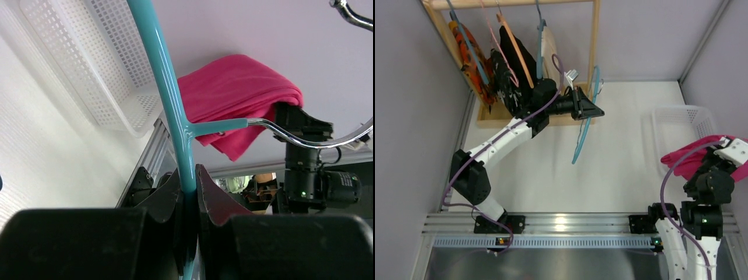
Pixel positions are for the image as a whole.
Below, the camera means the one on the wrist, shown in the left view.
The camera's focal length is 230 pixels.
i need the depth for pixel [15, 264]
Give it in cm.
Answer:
3.0 centimetres
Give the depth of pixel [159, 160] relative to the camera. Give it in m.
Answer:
0.738 metres
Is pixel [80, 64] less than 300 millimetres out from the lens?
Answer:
Nope
